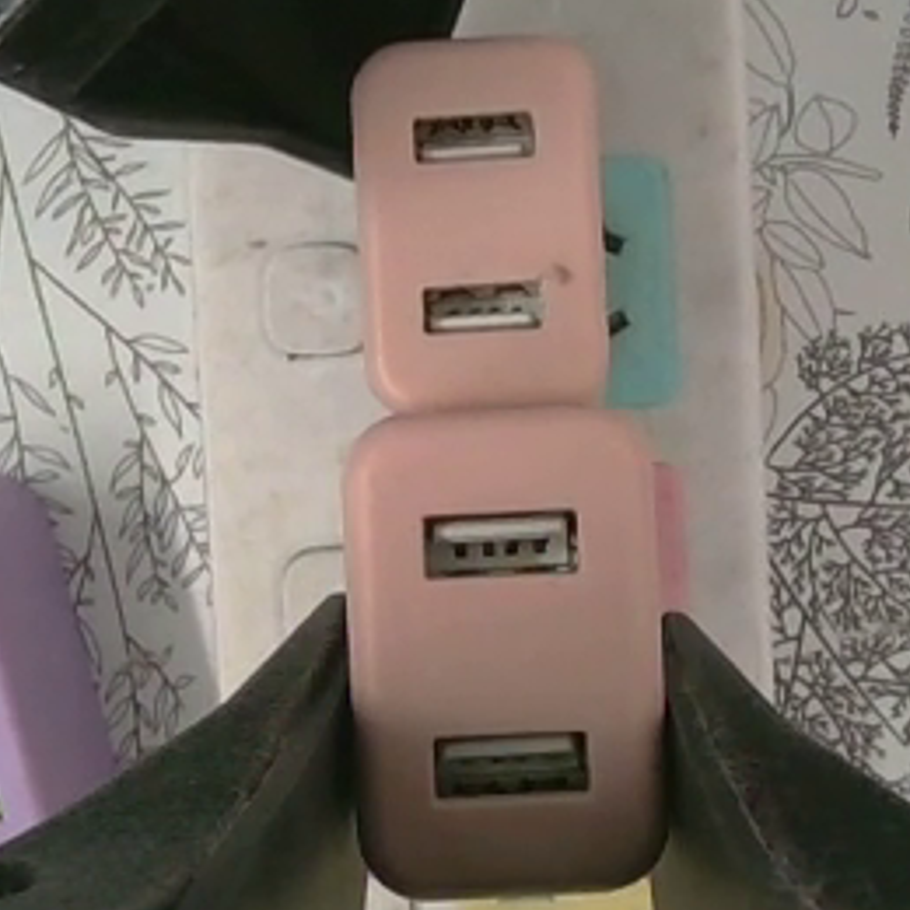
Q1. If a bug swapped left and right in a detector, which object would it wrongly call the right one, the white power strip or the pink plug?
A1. the pink plug

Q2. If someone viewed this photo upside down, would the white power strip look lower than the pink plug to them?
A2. yes

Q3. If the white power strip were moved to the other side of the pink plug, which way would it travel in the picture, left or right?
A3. left

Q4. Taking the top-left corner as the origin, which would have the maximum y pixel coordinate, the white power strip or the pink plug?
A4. the pink plug

